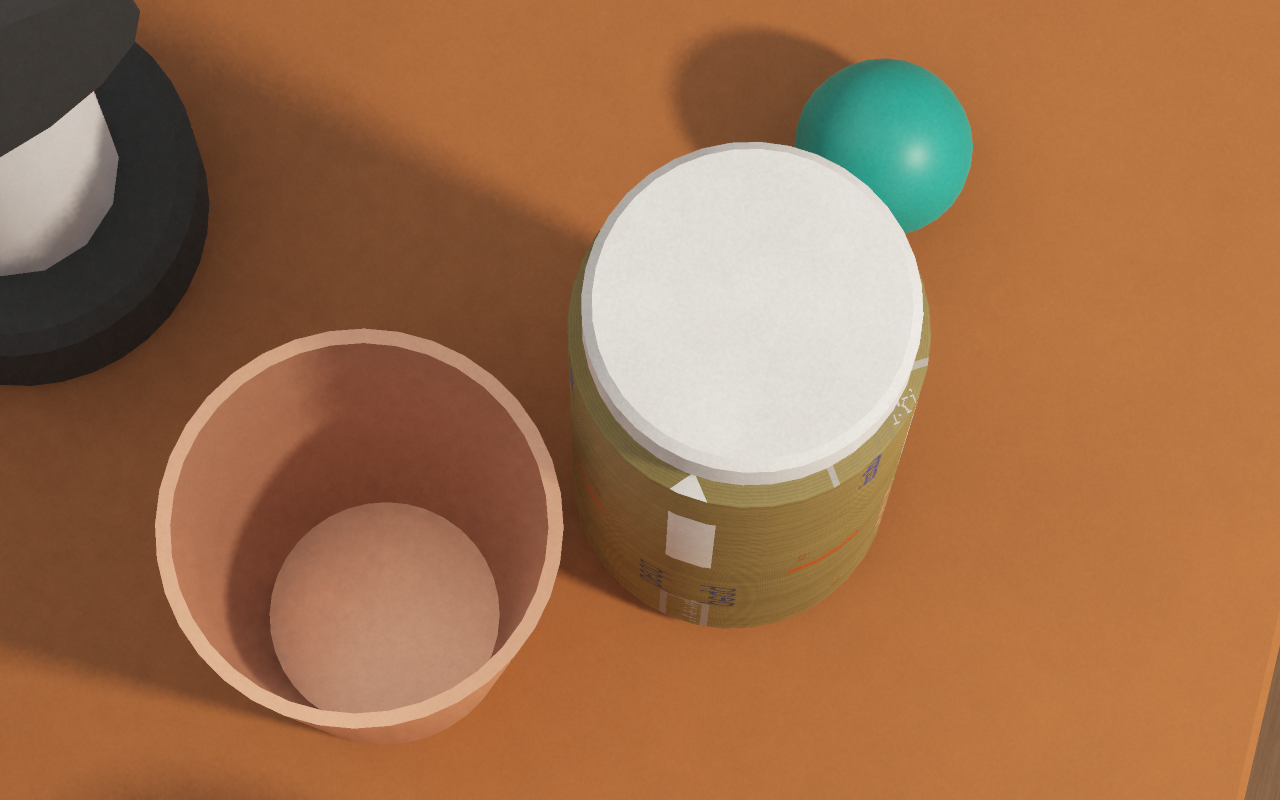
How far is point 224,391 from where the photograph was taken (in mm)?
835

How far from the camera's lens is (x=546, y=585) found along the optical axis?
2.712 feet

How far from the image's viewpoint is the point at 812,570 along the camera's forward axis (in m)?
0.875

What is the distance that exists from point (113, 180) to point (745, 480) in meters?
0.193

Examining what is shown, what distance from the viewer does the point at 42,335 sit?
90.5 centimetres

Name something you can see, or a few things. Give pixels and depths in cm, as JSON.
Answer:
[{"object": "ball", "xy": [892, 135], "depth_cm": 91.2}]

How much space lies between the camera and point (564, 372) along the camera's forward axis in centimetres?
93.9

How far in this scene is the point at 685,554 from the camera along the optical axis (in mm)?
850

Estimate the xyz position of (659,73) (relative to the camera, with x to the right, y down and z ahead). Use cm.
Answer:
(0.4, -7.5, 95.6)

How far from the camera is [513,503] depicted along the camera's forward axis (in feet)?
2.857

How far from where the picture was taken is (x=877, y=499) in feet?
2.809

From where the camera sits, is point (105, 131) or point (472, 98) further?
point (472, 98)

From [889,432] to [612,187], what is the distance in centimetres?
17.0

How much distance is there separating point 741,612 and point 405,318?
107 millimetres

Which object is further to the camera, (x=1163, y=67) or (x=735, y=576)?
(x=1163, y=67)

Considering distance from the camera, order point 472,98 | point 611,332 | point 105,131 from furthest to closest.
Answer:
point 472,98, point 105,131, point 611,332

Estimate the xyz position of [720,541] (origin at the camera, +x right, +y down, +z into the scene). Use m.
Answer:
(0.016, 0.028, 0.829)

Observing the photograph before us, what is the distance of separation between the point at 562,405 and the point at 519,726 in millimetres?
73
